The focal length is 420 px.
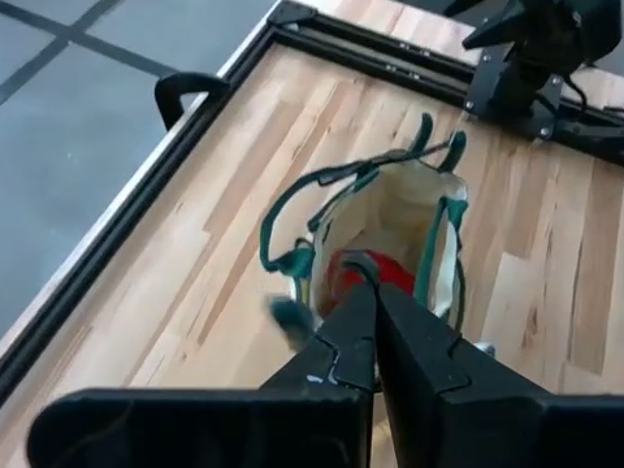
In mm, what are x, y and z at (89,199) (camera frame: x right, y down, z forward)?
(-726, -112, 1408)

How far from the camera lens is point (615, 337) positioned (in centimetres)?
45.2

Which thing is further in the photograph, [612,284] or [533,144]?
[533,144]

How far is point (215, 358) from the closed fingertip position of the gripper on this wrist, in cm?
35.8

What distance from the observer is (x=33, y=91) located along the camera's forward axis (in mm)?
1602

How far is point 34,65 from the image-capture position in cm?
166.6

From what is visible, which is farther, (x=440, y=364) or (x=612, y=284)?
(x=612, y=284)

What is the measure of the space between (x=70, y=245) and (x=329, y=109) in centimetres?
107.6

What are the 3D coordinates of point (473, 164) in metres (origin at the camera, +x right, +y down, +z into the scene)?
(0.220, -0.095, 0.562)

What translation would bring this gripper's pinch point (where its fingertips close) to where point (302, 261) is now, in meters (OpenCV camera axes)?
(-0.023, 0.001, 0.213)

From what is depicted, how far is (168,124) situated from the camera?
1.999 feet

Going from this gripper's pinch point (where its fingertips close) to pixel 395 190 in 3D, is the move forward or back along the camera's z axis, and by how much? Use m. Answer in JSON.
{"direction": "forward", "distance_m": 0.313}

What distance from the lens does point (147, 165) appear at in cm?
53.0

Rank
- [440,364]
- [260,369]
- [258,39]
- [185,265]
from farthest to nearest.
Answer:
[258,39], [185,265], [260,369], [440,364]

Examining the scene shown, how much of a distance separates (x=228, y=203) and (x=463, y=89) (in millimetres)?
380

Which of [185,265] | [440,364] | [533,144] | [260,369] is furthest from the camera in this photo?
[533,144]

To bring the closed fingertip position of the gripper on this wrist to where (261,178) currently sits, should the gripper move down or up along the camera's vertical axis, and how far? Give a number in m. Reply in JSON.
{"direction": "up", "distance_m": 0.090}

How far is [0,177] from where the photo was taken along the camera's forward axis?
142.2 cm

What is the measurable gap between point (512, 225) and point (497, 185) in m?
0.06

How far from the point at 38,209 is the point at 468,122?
1349 millimetres

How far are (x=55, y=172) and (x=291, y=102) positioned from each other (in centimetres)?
118.3

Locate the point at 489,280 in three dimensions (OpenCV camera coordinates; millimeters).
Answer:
(208, 54, 482)

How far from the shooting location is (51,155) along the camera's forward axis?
4.838 feet

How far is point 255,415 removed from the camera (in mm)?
35

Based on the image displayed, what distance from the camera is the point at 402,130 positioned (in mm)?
585

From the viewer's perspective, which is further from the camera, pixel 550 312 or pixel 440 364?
pixel 550 312

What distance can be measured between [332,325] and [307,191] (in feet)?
1.50
